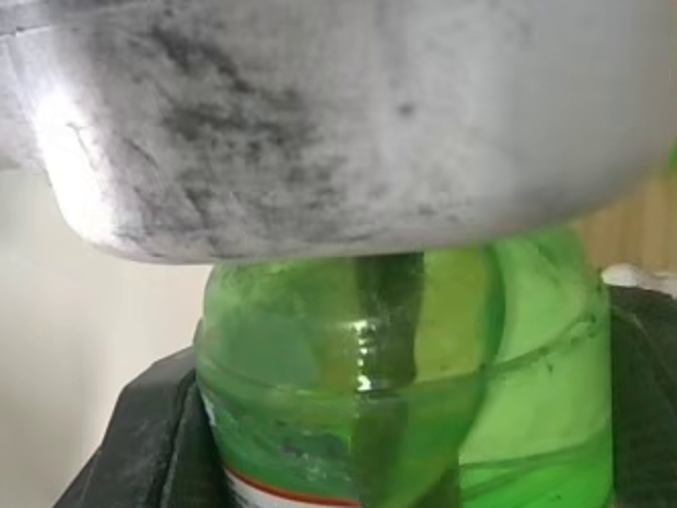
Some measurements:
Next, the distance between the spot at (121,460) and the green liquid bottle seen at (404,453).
I'd say 2.5 cm.
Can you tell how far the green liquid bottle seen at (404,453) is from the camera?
About 6.9 cm from the camera.
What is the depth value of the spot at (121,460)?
Estimated at 7.1 cm.
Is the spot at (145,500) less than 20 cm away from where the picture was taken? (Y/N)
Y
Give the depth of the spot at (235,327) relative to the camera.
I'd say 7.4 cm.
